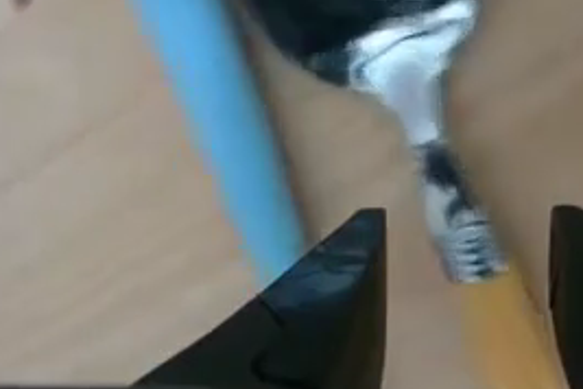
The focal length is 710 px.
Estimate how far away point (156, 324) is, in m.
0.159
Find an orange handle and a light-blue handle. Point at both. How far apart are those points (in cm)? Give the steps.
Orange handle: at (440, 193), depth ≈ 13.3 cm
Light-blue handle: at (201, 79), depth ≈ 13.3 cm
Offset in the image plane ≈ 5.0 cm
Depth offset = 13.3 − 13.3 = 0.0 cm
Distance = √(offset in the image plane² + depth offset²) = √(5.0² + 0.0²) = 5.0 cm
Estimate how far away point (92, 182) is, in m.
0.151
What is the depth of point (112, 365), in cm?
16.4
